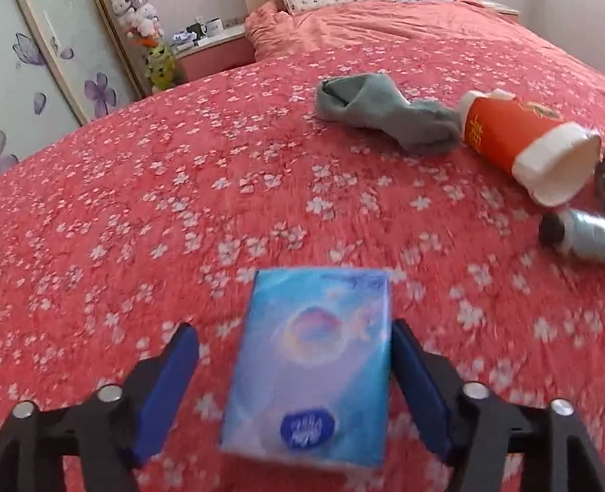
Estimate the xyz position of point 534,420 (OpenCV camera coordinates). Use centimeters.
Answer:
(6.1, 4.5, 6.0)

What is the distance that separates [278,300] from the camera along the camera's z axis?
0.386 feet

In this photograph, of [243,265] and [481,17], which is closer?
[243,265]

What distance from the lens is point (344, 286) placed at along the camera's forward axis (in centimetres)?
11.6

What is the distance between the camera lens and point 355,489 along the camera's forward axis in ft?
0.284

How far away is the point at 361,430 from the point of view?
0.277 feet

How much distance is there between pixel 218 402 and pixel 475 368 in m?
0.100

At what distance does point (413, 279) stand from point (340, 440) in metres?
0.076

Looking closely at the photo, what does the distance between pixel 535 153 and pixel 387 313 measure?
0.367ft

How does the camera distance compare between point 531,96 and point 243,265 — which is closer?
point 243,265

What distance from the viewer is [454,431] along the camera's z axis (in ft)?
0.207

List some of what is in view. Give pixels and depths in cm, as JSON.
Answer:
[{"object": "red floral cloth", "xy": [83, 231], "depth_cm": 19.6}, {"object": "grey sock", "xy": [379, 112], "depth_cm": 17.4}, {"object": "tipped red paper cup", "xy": [523, 141], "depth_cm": 13.4}, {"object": "blue tissue pack", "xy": [310, 363], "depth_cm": 9.9}]

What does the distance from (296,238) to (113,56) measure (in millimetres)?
2058

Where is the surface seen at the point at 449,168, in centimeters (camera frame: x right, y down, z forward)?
(8.6, -4.5, 17.3)

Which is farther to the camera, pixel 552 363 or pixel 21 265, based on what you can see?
pixel 21 265

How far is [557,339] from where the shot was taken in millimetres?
102

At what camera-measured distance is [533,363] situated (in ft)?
0.327

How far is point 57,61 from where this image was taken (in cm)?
91.8
